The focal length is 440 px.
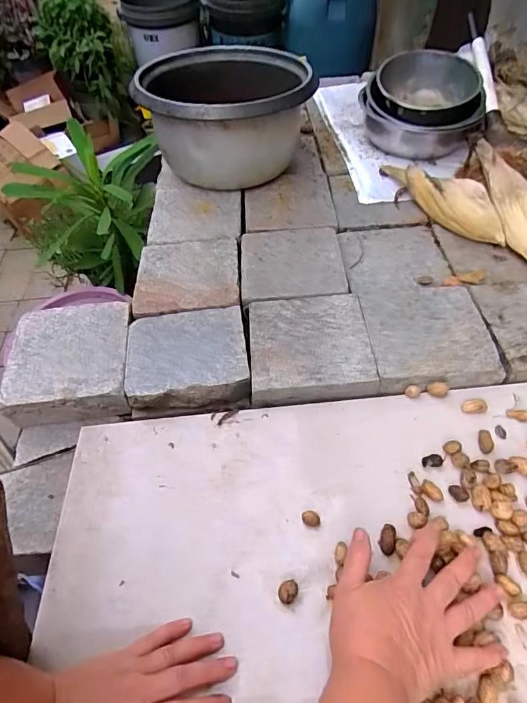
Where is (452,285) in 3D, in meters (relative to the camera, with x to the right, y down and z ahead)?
(0.255, -0.090, 0.592)

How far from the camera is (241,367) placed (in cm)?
52.0

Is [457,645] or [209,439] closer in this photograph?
[457,645]

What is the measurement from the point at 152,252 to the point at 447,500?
50.7cm

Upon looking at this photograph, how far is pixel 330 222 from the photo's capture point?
2.264ft

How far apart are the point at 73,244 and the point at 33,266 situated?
650 millimetres

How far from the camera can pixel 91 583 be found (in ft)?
1.338

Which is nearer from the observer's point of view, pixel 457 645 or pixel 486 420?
pixel 457 645

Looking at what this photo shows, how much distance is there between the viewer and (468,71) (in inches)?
31.46

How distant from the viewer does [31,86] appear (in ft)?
6.026

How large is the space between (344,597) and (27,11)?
2235mm

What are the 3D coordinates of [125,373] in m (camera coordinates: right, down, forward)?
(-0.164, 0.027, 0.521)

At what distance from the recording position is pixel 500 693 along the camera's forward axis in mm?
336

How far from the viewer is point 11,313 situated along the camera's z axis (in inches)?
56.60

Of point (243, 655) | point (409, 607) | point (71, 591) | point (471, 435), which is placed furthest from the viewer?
point (471, 435)

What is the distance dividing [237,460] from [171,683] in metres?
0.200

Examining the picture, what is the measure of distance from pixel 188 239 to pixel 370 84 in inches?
17.85

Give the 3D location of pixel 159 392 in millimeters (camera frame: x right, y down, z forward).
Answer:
(-119, 47, 504)

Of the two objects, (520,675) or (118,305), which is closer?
(520,675)

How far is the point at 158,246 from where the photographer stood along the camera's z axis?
0.663 m

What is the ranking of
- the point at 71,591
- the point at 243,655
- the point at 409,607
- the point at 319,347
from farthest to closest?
the point at 319,347 → the point at 71,591 → the point at 243,655 → the point at 409,607

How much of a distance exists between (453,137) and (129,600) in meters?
0.813

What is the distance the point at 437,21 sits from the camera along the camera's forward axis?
5.655ft
